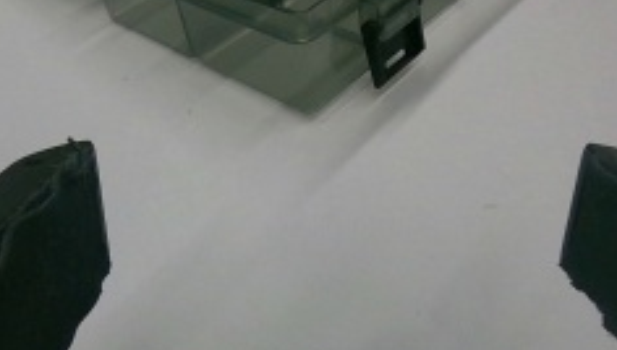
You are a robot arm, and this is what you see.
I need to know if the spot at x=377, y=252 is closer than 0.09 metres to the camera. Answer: no
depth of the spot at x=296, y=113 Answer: About 0.206 metres from the camera.
